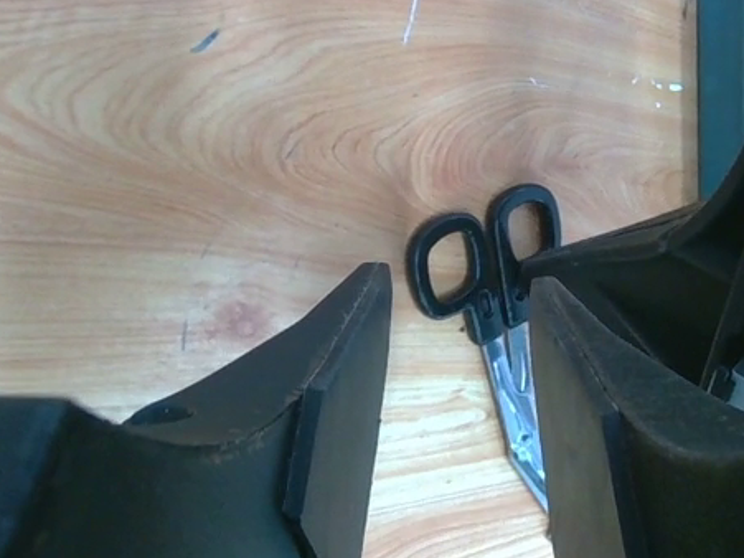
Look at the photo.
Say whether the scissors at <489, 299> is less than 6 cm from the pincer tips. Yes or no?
no

